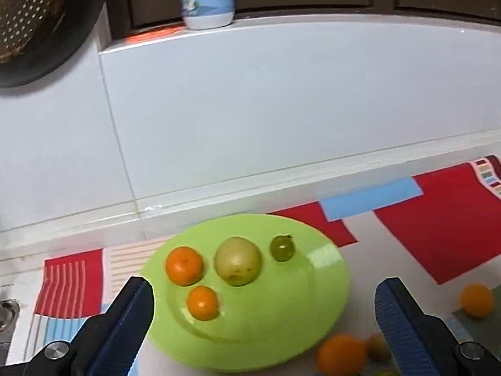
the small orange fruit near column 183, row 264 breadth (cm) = 4.2
